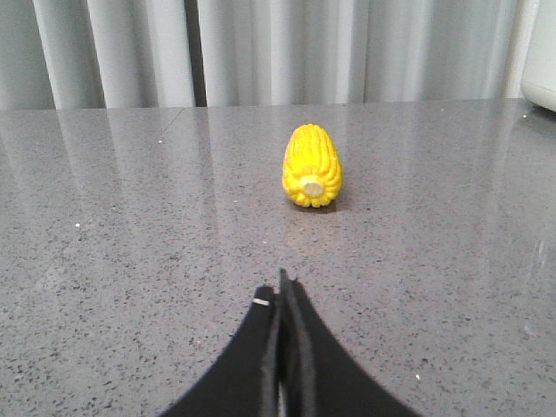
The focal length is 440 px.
**Which would the camera see as farther away: point (453,397) or the corn at (312,167)?**
the corn at (312,167)

**In the actual world, the corn at (312,167) is how far from point (453,397) in centimetres?**
about 20.4 centimeters

**Any idea how far point (264,183) is from point (79,197) in centimetres?**
about 17.4 centimeters

**depth from camera for point (543,359)
Answer in centimetres.**
about 22.1 centimeters

**From where this photo was taken, how far away is point (264,183) in centimetres?**
about 43.4 centimeters

**Compare point (216,21) with point (79,197): which one is closer to the camera?**
point (79,197)

**From this vantage point, how far off is point (147,18) in centimetres?**
about 71.0 centimeters

